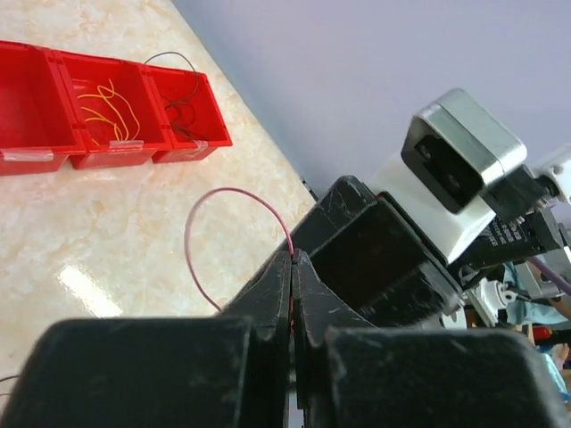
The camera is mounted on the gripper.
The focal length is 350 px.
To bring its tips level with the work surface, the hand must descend 39.0 centimetres.
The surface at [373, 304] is 40.1 centimetres above the work surface.
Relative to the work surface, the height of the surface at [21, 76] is 1.6 centimetres.
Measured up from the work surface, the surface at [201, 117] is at 4.5 centimetres.
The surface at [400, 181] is 42.3 centimetres above the work surface.
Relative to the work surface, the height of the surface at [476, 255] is 42.7 centimetres.
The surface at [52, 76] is 7.9 centimetres above the work surface.
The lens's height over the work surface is 48.9 centimetres.
